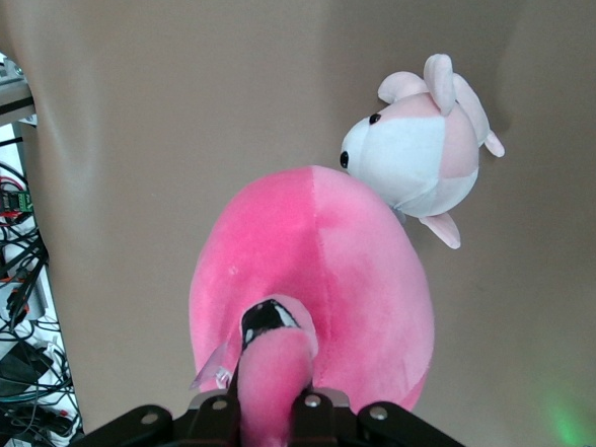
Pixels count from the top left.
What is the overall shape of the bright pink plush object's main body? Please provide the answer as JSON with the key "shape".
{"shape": "rounded"}
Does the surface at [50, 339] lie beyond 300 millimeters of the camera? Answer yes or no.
yes
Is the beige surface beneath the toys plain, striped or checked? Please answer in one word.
Plain
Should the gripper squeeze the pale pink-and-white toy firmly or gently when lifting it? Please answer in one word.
Gently
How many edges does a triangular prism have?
A triangular prism has nine edges.
